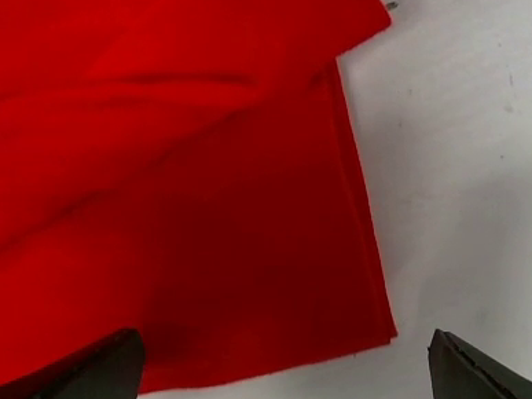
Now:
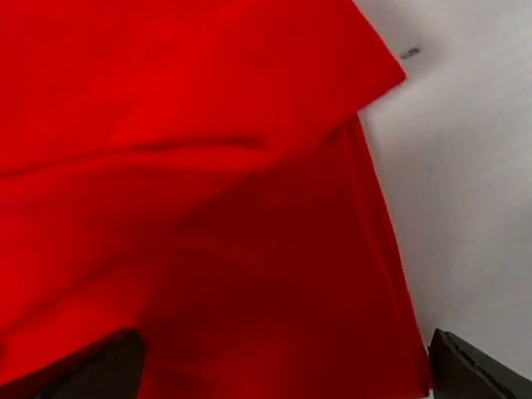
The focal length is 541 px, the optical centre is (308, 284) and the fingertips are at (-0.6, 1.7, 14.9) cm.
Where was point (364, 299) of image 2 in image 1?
[332, 246]
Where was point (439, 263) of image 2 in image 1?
[404, 215]
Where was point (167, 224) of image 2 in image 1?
[140, 164]
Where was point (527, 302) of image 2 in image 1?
[482, 256]
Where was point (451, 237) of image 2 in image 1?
[416, 191]
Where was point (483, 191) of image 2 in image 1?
[448, 148]
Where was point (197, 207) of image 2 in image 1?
[172, 147]
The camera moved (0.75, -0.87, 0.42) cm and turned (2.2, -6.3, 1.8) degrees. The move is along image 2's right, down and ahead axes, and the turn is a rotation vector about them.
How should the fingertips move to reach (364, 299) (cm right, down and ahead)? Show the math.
Same point in image 1: (332, 246)
Lens distortion: small
With the camera's turn undone = (332, 246) rotated by (-2.2, 6.3, -1.8) degrees = (391, 265)
Disparity in y = 265 - 299 = -34 px
Pixels from centre = 265 - 284 = -19 px
Depth = (focal length * move down - pixels from centre * move ahead) / disparity = (541 * (-0.87) - (-19) * 0.42) / (-34) = (-470.67 - (-7.98)) / (-34) = -462.69 / (-34) = 13.6 cm
Right of the camera = (x - centre x) * depth / focal length = (364 - 308) * 13.6 / 541 = 1.4 cm
Down from the camera = (y - centre y) * depth / focal length = (299 - 284) * 13.6 / 541 = 0.4 cm
Offset = (right, down, depth) - fingertips = (1.4, 0.4, 13.6) - (-0.6, 1.7, 14.9) = (2.0, -1.3, -1.3) cm
Is that point where the fingertips would close? no
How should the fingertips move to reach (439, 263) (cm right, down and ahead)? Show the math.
Same point in image 1: (404, 215)
Lens distortion: small
With the camera's turn undone = (404, 215) rotated by (-2.2, 6.3, -1.8) degrees = (464, 231)
Disparity in y = 231 - 263 = -32 px
Pixels from centre = 231 - 284 = -53 px
Depth = (focal length * move down - pixels from centre * move ahead) / disparity = (541 * (-0.87) - (-53) * 0.42) / (-32) = (-470.67 - (-22.26)) / (-32) = -448.41 / (-32) = 14.0 cm
Right of the camera = (x - centre x) * depth / focal length = (439 - 308) * 14.0 / 541 = 3.4 cm
Down from the camera = (y - centre y) * depth / focal length = (263 - 284) * 14.0 / 541 = -0.5 cm
Offset = (right, down, depth) - fingertips = (3.4, -0.5, 14.0) - (-0.6, 1.7, 14.9) = (4.0, -2.2, -0.9) cm
Is that point where the fingertips would close? no
